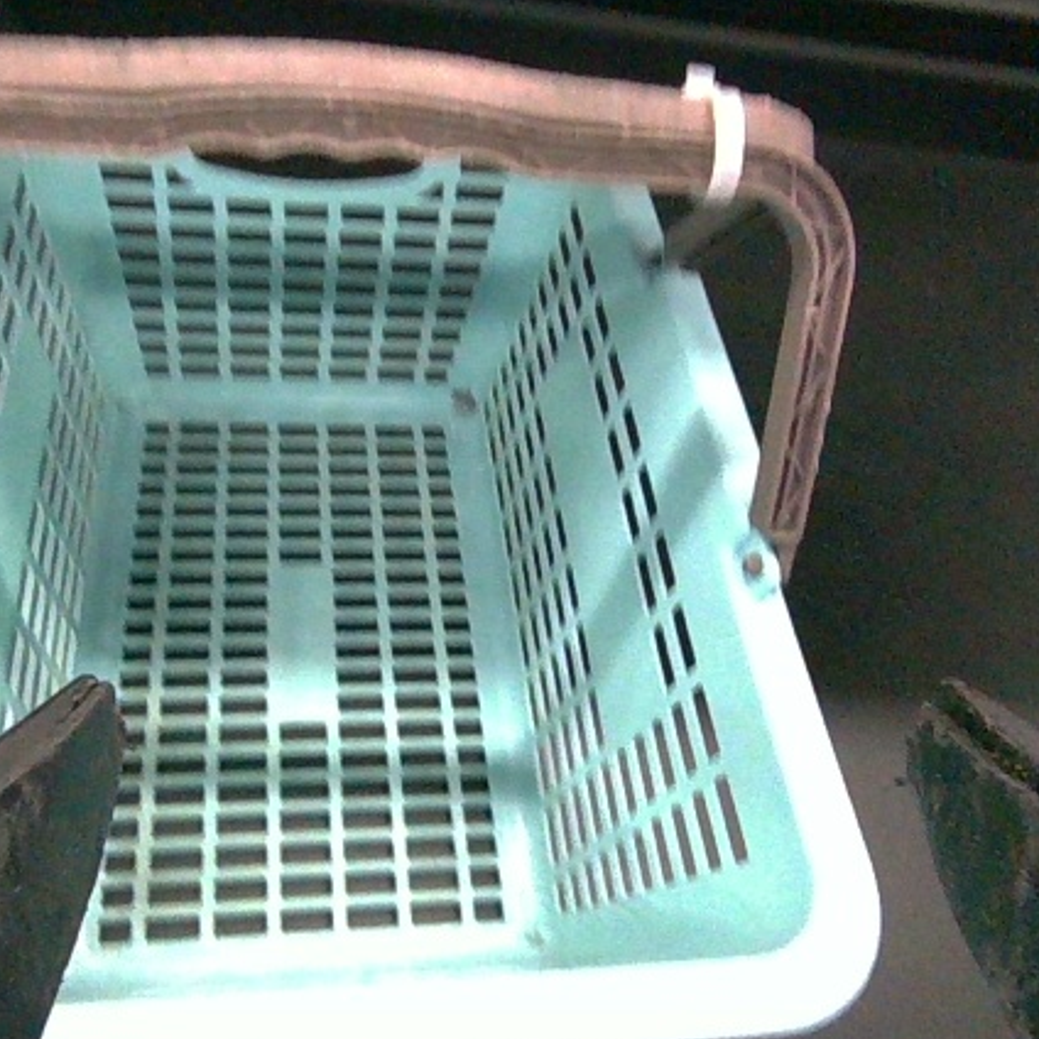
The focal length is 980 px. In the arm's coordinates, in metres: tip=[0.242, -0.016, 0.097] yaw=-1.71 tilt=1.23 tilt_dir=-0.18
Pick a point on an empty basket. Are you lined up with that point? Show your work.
Empty basket: pixel (302, 640)
Going straight down, the gripper lands at: (355, 1033)
Offset right in the picture ≈ -0.019 m
Offset up in the picture ≈ 0.206 m
Picture right, in the arm's axes = (cos(yaw), sin(yaw)) = (cos(-1.71), sin(-1.71)) = (-0.139, -0.990)
Picture up, in the arm's axes = (-sin(yaw), cos(yaw)) = (0.990, -0.139)
Move = offset right × picture right + offset up × picture up = -0.019 × (-0.139, -0.990) + 0.206 × (0.990, -0.139) = (0.207, -0.010) m
Goal = tip + move = (0.242, -0.016) + (0.207, -0.010) = (0.449, -0.026) m
Distance to move = √(0.207² + (-0.010)²) = 0.207 m
Lined up (within 0.02 m)? 0.207 ≥ 0.02, so no
